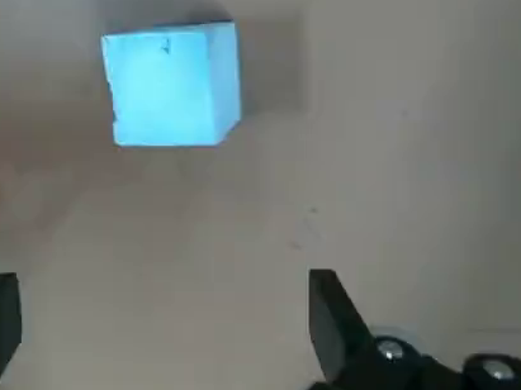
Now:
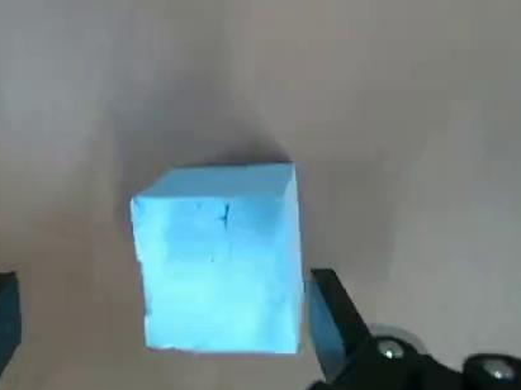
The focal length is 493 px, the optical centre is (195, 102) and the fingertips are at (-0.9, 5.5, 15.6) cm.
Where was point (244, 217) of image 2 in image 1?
[182, 49]
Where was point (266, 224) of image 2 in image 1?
[198, 54]
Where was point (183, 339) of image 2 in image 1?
[141, 138]
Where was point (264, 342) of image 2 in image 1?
[196, 138]
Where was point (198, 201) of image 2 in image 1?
[148, 37]
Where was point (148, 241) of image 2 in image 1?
[115, 67]
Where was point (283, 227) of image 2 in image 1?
[213, 58]
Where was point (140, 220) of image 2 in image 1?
[108, 52]
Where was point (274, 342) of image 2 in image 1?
[203, 138]
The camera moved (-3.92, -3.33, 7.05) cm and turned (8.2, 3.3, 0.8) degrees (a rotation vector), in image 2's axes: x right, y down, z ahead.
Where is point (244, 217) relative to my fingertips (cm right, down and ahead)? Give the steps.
In image 1: (182, 49)
Lens distortion: small
With the camera's turn undone = (182, 49) rotated by (-8.2, -3.3, -0.8) degrees = (153, 120)
Parallax in y = 120 - 217 = -97 px
Pixels from centre = 120 - 102 = 18 px
Depth = (focal length * move down - pixels from centre * move ahead) / parallax = (493 * (-3.33) - 18 * 7.05) / (-97) = (-1641.69 - 126.9) / (-97) = -1768.59 / (-97) = 18.2 cm
Right of the camera = (x - centre x) * depth / focal length = (244 - 195) * 18.2 / 493 = 1.8 cm
Down from the camera = (y - centre y) * depth / focal length = (217 - 102) * 18.2 / 493 = 4.2 cm
Offset = (right, down, depth) - fingertips = (1.8, 4.2, 18.2) - (-0.9, 5.5, 15.6) = (2.7, -1.3, 2.6) cm
If I closed now, would that point be between the fingertips? no
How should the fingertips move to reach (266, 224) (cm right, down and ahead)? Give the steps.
In image 1: (198, 54)
Lens distortion: small
With the camera's turn undone = (198, 54) rotated by (-8.2, -3.3, -0.8) degrees = (169, 125)
Parallax in y = 125 - 224 = -99 px
Pixels from centre = 125 - 102 = 23 px
Depth = (focal length * move down - pixels from centre * move ahead) / parallax = (493 * (-3.33) - 23 * 7.05) / (-99) = (-1641.69 - 162.15) / (-99) = -1803.84 / (-99) = 18.2 cm
Right of the camera = (x - centre x) * depth / focal length = (266 - 195) * 18.2 / 493 = 2.6 cm
Down from the camera = (y - centre y) * depth / focal length = (224 - 102) * 18.2 / 493 = 4.5 cm
Offset = (right, down, depth) - fingertips = (2.6, 4.5, 18.2) - (-0.9, 5.5, 15.6) = (3.5, -1.0, 2.6) cm
If I closed now, would that point be between the fingertips? no
